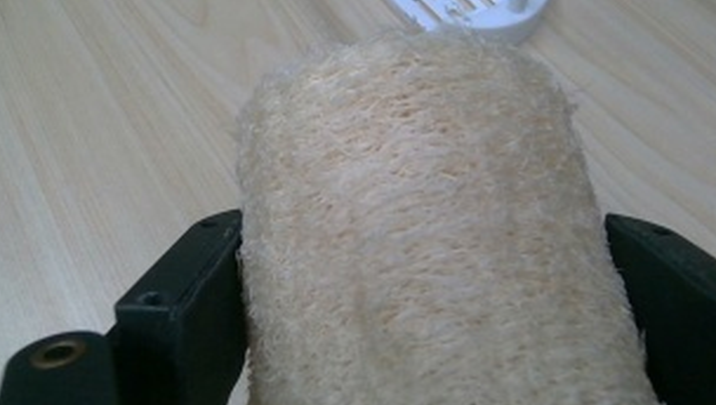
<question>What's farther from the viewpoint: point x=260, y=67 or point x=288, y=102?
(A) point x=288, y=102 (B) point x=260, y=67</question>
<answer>B</answer>
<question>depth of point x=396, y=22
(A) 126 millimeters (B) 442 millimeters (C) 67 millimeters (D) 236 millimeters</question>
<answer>D</answer>
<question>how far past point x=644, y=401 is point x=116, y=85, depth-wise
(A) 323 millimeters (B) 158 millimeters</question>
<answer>B</answer>
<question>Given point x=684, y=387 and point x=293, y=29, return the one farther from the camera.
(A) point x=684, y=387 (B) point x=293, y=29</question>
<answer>B</answer>
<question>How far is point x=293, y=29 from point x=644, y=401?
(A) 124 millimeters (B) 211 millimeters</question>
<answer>B</answer>
